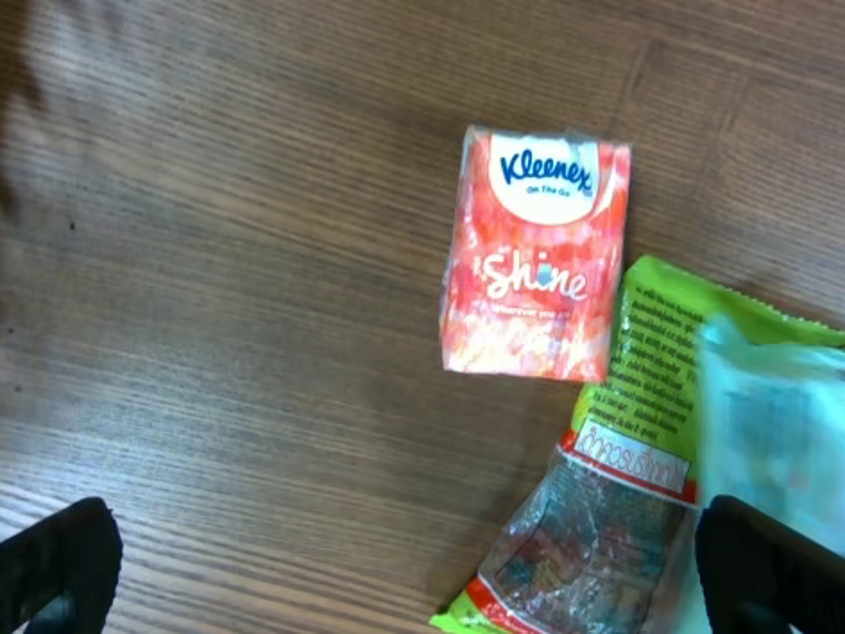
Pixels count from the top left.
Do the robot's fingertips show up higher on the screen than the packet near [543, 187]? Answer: No.
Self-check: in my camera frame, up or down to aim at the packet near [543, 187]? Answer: Needs to go up.
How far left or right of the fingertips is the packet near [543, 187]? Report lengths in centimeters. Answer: Best guess: 3.9 cm to the right.
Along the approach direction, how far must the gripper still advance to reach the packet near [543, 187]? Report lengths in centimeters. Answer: Roughly 10.0 cm.
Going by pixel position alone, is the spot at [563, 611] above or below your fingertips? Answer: The spot at [563, 611] appears below the fingertips in the photo.
